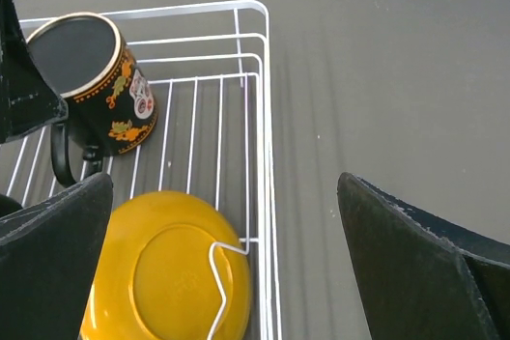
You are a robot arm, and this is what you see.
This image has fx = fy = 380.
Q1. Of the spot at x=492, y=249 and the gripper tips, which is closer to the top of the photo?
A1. the gripper tips

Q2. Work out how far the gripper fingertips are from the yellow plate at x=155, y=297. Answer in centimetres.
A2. 15.9 cm

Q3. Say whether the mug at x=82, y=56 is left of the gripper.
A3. yes

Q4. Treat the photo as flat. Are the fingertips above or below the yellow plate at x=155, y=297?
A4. above

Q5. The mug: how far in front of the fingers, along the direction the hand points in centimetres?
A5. 18.6 cm

